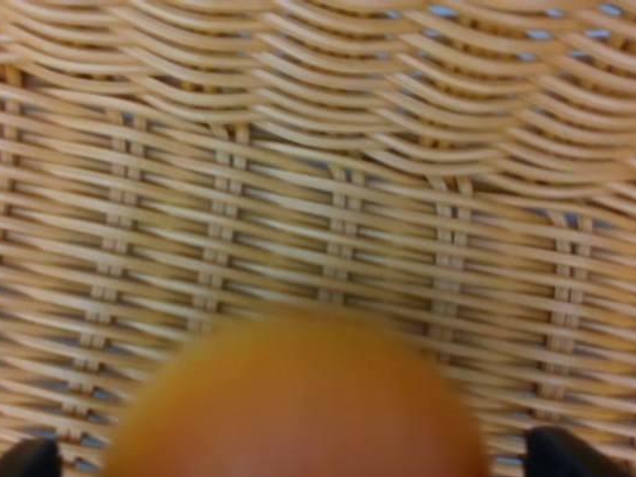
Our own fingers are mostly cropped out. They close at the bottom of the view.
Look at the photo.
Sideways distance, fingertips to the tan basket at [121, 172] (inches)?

left: 1.4 inches

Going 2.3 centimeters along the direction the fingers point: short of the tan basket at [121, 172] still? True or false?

true

